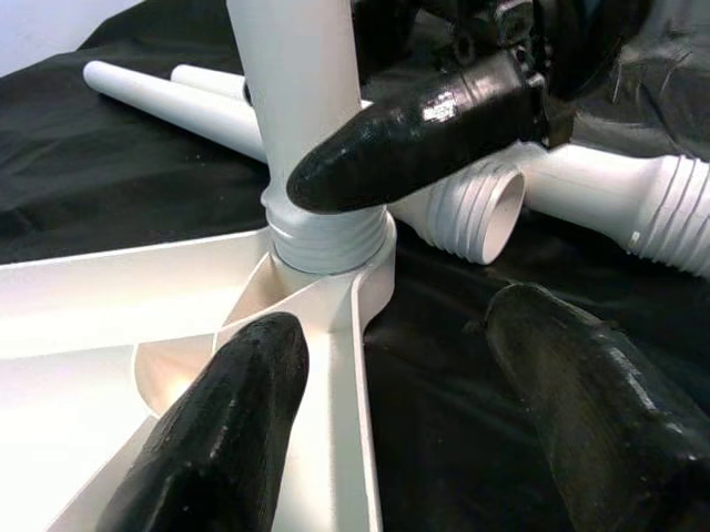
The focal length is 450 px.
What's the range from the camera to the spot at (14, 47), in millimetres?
506 millimetres or so.

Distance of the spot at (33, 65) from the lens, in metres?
I'd say 0.50 metres.

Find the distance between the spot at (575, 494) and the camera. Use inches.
Somewhere near 3 inches.

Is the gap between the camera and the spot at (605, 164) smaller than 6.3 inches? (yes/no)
no

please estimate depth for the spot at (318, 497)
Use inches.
I'd say 6 inches.

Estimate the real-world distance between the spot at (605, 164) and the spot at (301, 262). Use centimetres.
My estimate is 16 centimetres.

